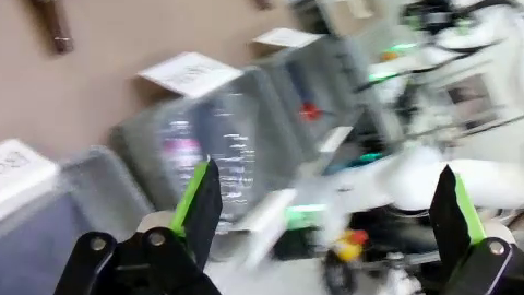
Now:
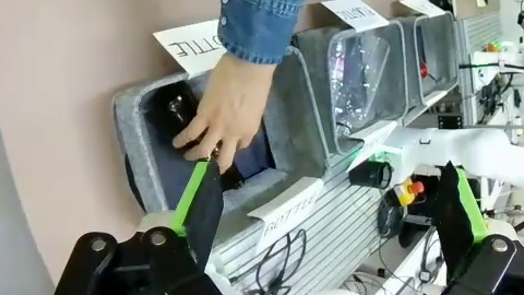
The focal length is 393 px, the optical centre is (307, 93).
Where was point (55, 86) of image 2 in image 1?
out of view
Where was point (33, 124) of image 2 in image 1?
out of view
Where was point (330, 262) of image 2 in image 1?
out of view
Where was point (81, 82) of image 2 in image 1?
out of view
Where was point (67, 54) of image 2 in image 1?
out of view
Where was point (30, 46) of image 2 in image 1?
out of view
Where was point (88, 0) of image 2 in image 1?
out of view
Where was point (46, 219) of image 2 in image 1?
out of view
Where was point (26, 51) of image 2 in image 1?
out of view
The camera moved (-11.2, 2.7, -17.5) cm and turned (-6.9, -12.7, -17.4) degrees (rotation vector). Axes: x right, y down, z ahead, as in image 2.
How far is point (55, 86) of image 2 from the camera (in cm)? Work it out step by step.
Same point in image 1: out of view, so can't triangulate
Depth: about 41.7 cm
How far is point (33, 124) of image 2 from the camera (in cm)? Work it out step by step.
Same point in image 1: out of view, so can't triangulate
Depth: about 38.9 cm
